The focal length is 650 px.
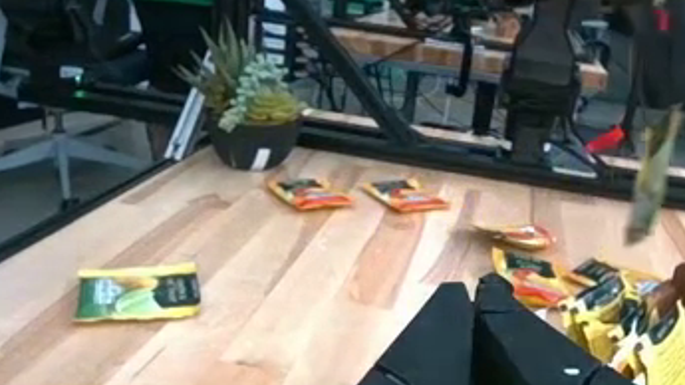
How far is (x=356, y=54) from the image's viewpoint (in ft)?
5.88

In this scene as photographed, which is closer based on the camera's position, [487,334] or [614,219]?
[487,334]

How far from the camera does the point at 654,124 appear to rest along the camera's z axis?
336 mm

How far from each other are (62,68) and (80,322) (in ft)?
1.79

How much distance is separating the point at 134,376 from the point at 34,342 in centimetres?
6.8

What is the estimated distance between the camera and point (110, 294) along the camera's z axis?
0.44 metres

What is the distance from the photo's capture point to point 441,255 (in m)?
0.55

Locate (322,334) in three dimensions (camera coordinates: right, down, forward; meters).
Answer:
(-0.012, 0.092, 0.422)

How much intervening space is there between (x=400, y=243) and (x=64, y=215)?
0.916 feet

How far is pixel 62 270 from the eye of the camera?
0.48 m

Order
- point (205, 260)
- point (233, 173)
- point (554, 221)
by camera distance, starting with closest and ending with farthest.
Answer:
point (205, 260) → point (554, 221) → point (233, 173)

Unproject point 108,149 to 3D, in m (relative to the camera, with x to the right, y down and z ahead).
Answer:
(-0.998, -0.182, 2.934)

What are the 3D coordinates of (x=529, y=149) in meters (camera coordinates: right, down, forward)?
(0.219, -0.050, 0.742)

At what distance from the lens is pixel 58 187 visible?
2748mm

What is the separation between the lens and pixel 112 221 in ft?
1.83

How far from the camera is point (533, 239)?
570mm

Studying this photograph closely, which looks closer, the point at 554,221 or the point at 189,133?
the point at 554,221

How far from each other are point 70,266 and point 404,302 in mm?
238

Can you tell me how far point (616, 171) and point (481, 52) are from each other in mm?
958

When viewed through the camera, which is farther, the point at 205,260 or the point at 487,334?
the point at 205,260

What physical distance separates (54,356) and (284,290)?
5.94 inches

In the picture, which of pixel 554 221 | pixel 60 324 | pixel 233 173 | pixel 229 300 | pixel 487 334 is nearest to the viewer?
pixel 487 334

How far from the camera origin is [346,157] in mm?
775
